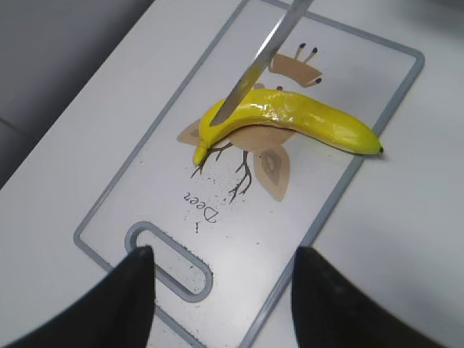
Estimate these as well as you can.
> am I lined up on the plastic banana to within 3cm
No.
> How far is the plastic banana in front of your fingers, counting only the direction they point (cm)?
27.6
